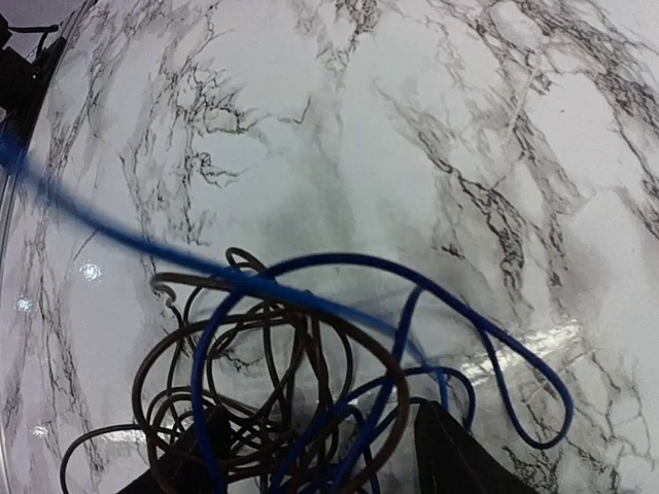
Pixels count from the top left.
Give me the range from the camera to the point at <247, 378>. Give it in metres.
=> 0.117 meters.
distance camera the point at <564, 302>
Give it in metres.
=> 0.093 meters.
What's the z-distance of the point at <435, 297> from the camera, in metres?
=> 0.107 meters.
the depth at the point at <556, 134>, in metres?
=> 0.110 meters.
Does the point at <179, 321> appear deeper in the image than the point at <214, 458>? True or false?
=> True.
